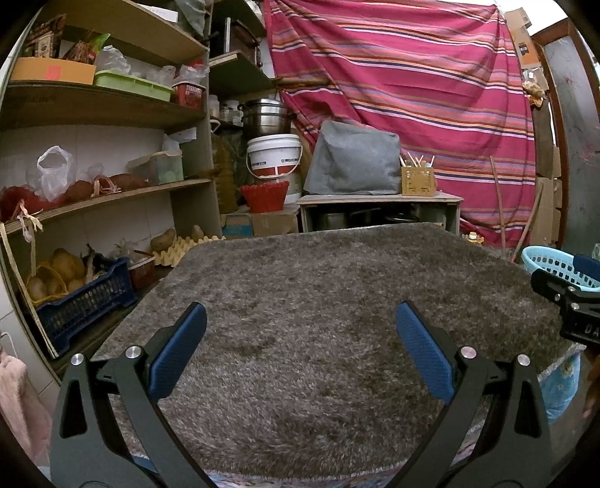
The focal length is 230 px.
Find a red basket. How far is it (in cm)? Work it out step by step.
Pixel: (267, 197)
Opposite edges: (246, 200), (285, 194)
Apparent size = sqrt((285 - 246)^2 + (200 - 194)^2) = 39 px
True size ≈ 17.8 cm
Depth = focal length * true size / apparent size = 230 * 17.8 / 39 = 105.0 cm
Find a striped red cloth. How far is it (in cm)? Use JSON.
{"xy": [430, 71], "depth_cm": 96.5}
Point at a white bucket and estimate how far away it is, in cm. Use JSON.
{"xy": [273, 156], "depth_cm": 113.2}
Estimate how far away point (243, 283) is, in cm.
40.5
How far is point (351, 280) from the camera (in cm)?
38.0
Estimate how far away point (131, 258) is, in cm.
56.3
